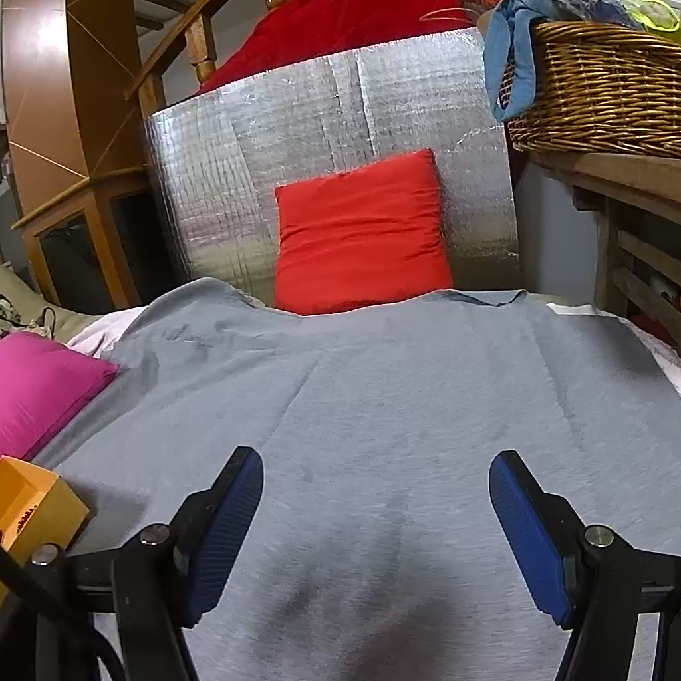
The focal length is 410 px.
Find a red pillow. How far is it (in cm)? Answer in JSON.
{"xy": [360, 235], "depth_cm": 89.2}
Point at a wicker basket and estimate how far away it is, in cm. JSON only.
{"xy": [611, 88], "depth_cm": 43.2}
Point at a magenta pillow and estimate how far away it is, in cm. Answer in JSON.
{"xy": [27, 385], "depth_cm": 49.6}
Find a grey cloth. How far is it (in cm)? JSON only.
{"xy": [374, 610], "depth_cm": 24.8}
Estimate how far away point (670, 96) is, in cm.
39.1
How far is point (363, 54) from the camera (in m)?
0.814
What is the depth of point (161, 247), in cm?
112.3
